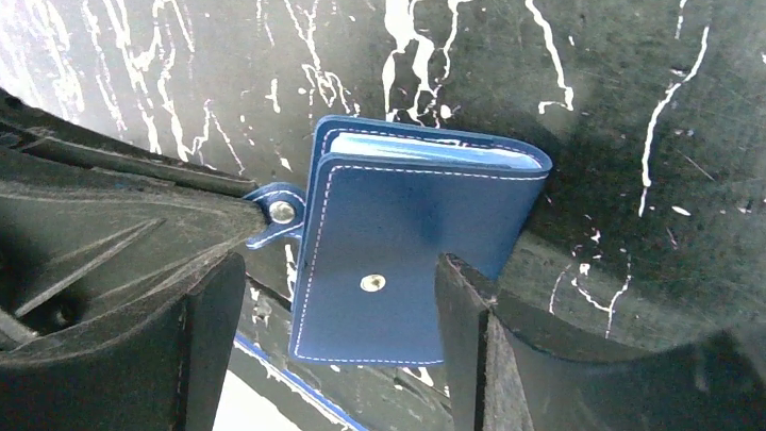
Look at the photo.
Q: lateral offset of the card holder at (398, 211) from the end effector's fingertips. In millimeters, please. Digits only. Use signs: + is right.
19

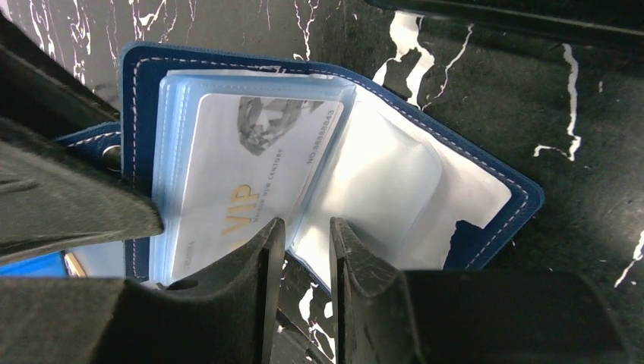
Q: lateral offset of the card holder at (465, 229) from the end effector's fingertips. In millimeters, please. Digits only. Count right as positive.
57

